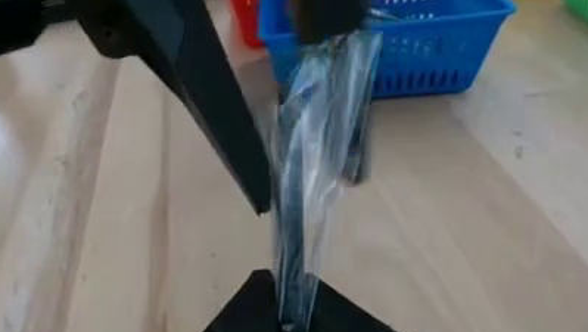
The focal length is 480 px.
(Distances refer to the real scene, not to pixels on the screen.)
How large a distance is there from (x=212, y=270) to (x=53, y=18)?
0.43 m

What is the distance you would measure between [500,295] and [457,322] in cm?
2.4

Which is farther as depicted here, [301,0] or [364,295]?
[364,295]

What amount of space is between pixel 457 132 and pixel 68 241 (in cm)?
23.8

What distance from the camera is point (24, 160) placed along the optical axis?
0.32 meters

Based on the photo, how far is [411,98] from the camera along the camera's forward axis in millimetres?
345

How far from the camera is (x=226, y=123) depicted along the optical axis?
9.8 cm

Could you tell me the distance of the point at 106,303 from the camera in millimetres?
214

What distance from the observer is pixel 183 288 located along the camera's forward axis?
0.719 ft

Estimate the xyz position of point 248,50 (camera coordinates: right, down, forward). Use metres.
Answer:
(-0.041, -0.100, 0.429)

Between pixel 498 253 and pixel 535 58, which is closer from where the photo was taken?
pixel 498 253

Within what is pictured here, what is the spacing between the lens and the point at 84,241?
0.25m

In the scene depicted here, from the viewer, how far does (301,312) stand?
0.285 ft

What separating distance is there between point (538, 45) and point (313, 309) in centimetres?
37.4

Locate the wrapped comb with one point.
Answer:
(317, 133)

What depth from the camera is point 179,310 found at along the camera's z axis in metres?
0.21

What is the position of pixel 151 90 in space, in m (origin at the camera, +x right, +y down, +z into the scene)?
(-0.115, -0.060, 0.382)

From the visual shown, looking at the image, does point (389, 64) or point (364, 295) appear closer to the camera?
point (364, 295)
